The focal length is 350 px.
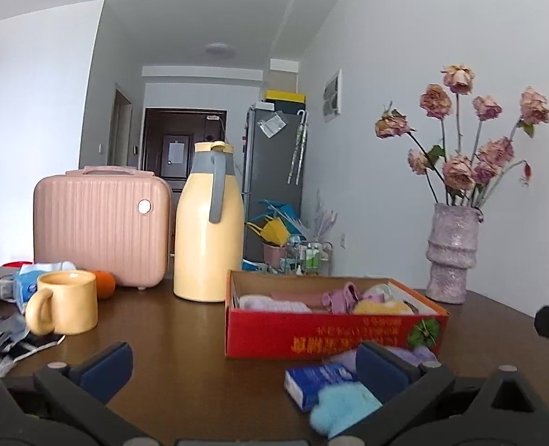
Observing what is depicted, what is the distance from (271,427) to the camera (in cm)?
29.3

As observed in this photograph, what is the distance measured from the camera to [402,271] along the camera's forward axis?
1.45 m

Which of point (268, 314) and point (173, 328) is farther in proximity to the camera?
point (173, 328)

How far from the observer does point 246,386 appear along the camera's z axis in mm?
368

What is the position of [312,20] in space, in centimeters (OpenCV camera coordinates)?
(38.1, -186.8, 284.5)

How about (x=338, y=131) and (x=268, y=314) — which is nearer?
(x=268, y=314)

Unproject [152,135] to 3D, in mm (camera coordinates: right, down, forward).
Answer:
(-1734, -1300, 4781)

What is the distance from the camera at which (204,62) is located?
4302mm

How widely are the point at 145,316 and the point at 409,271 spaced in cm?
115.7

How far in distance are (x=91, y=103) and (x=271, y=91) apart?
71.58 inches

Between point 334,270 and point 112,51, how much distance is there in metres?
2.97

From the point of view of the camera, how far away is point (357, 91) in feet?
6.83

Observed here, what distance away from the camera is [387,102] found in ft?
5.44

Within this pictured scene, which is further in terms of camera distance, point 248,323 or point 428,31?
point 428,31

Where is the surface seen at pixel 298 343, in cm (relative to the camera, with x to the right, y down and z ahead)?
(3.3, 15.7, 44.2)

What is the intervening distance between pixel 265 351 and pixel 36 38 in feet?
11.39

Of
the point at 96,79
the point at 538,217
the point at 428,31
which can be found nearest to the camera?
the point at 538,217

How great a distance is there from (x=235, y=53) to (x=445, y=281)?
13.027 ft

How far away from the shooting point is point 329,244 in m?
2.40

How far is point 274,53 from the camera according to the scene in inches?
148.13

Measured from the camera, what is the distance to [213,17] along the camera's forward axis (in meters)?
3.02

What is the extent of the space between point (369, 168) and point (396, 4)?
3.054 ft

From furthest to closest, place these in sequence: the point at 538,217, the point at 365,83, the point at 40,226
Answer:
the point at 365,83 > the point at 538,217 > the point at 40,226
